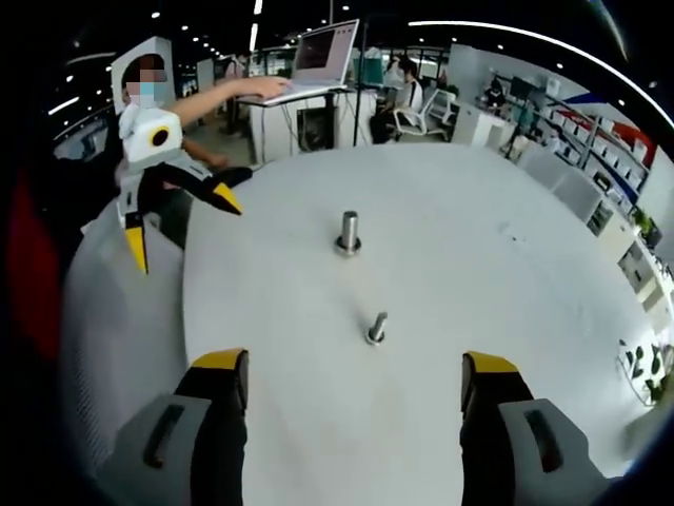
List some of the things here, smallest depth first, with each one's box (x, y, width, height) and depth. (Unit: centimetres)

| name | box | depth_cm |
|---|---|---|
| silver metal bolt | [365, 312, 23, 34] | 22.1 |
| white desk | [183, 144, 470, 362] | 28.7 |
| silver metal bolt | [335, 211, 26, 45] | 30.2 |
| white office chair | [393, 89, 52, 50] | 207.5 |
| white desk | [452, 102, 63, 47] | 234.5 |
| white office chair | [429, 90, 28, 35] | 266.3 |

